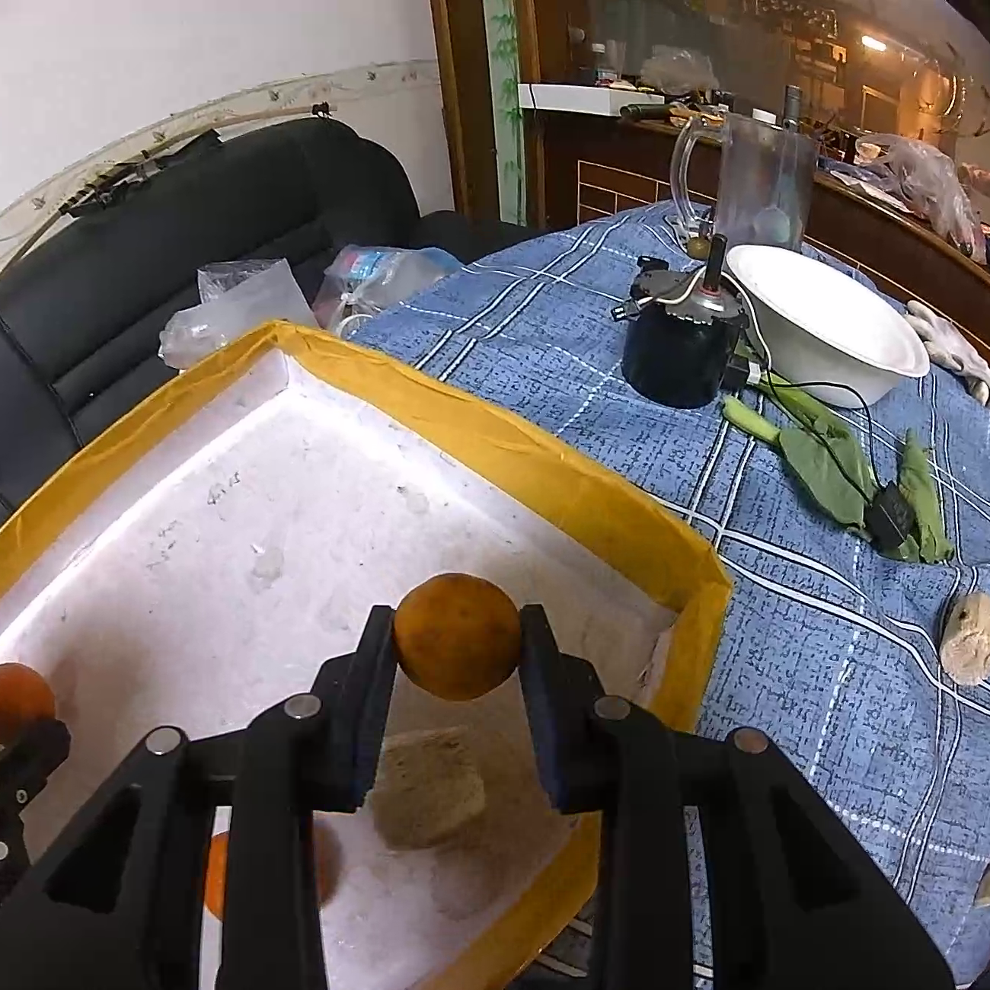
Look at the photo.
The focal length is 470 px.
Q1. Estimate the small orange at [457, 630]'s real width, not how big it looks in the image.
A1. 3 centimetres.

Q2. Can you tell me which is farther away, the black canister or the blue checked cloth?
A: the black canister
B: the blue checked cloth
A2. A

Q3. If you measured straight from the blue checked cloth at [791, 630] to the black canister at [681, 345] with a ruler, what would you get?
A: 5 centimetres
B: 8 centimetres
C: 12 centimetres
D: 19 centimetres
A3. C

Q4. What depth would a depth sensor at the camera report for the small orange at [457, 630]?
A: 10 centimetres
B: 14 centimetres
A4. A

